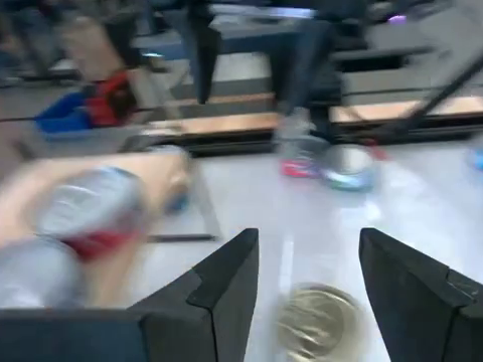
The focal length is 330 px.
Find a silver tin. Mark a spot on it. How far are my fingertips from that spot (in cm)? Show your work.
Where the fingertips would meet: pixel (310, 241), depth ≈ 11.0 cm
Silver tin: pixel (348, 162), depth ≈ 52.9 cm
Forward = object depth - fingertip depth = 52.9 - 11.0 = 41.9 cm
Right of the fingertips ≈ 10.0 cm
Down from the fingertips ≈ -5.5 cm
Total distance = √(forward² + right² + down²) = √(41.9² + 10.0² + (-5.5)²) = 43.4 cm
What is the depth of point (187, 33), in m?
0.27
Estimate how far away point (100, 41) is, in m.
2.63
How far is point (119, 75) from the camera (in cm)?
283.5
